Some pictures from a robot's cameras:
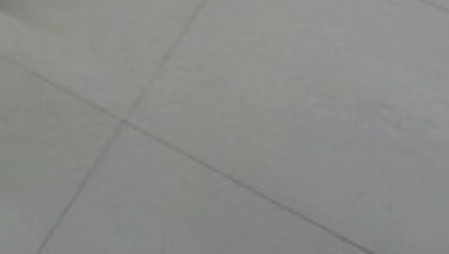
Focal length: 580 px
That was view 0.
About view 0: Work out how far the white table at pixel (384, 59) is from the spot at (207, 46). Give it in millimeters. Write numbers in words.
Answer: sixty-one millimetres
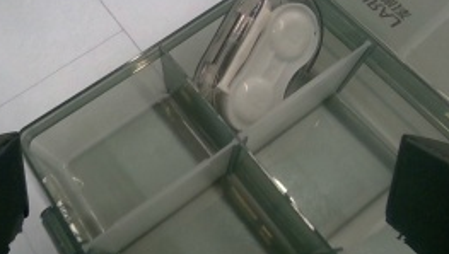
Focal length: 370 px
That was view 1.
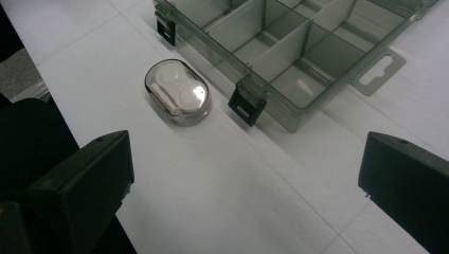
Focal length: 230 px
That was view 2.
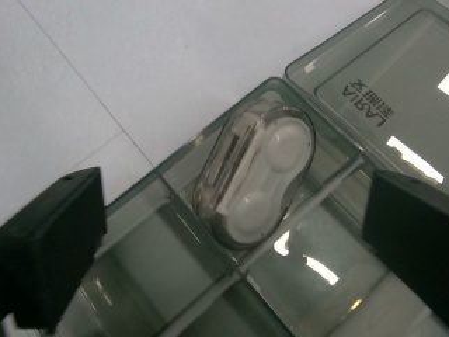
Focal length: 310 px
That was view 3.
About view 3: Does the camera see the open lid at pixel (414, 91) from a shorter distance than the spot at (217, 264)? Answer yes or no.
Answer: no
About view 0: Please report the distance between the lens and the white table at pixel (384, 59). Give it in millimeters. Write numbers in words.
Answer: two hundred six millimetres
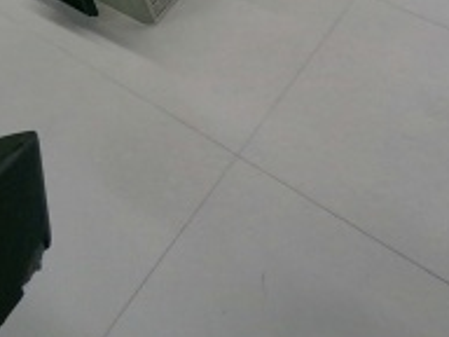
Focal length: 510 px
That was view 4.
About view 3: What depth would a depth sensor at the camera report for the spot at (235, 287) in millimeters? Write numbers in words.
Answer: one hundred forty-one millimetres
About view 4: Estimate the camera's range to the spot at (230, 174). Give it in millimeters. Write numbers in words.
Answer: one hundred ninety-one millimetres
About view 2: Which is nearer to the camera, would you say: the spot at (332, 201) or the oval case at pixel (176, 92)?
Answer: the spot at (332, 201)
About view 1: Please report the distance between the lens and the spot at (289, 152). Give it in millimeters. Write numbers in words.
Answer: one hundred seventy-one millimetres
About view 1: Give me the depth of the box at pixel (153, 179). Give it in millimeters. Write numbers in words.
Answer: one hundred sixty-three millimetres
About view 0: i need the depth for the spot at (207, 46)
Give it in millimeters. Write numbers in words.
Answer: two hundred three millimetres
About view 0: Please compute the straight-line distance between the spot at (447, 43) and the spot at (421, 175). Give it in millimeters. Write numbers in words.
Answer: fifty-one millimetres
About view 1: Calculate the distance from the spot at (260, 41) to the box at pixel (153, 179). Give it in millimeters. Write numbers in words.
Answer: seventy-five millimetres
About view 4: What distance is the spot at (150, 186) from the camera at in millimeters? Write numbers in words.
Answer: one hundred ninety-three millimetres
